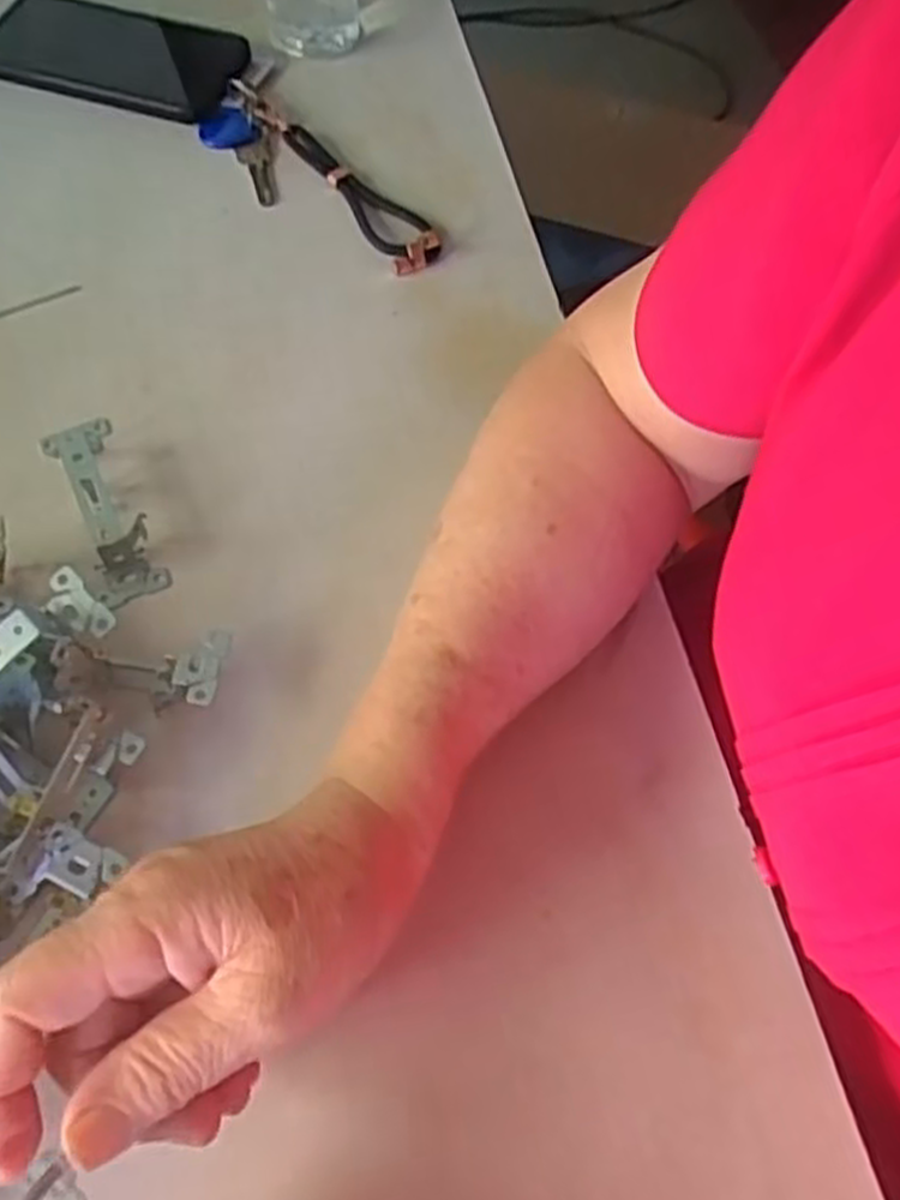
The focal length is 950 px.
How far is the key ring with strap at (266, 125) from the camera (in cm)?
55.6
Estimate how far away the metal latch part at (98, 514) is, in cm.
44.2
